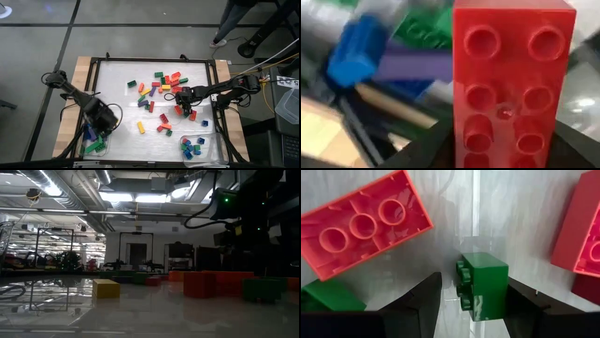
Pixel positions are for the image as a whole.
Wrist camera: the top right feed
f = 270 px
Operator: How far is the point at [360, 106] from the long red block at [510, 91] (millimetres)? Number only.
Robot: 195
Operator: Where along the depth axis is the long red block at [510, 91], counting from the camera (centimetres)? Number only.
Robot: 7.6
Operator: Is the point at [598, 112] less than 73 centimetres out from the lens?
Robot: yes
